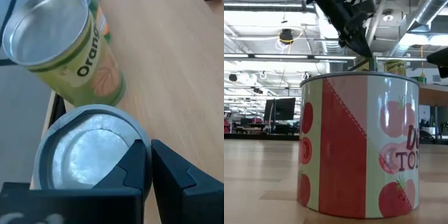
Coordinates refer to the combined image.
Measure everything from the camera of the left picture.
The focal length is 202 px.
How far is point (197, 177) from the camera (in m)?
0.065
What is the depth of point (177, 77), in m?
0.208
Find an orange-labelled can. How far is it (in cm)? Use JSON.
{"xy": [62, 56], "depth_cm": 13.2}
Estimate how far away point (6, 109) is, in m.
1.574
